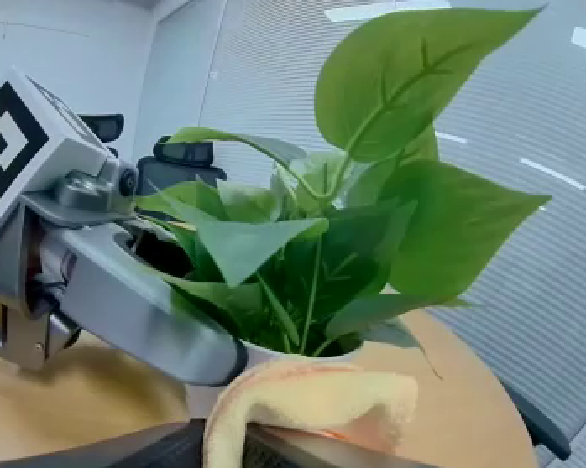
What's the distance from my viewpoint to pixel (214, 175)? 1.32 m
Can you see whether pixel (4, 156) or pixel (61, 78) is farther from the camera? pixel (61, 78)
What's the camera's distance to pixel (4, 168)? 0.07 m
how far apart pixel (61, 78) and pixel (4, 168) 2.78 m
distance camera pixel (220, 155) 1.41 m
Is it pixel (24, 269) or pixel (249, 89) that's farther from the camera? pixel (249, 89)
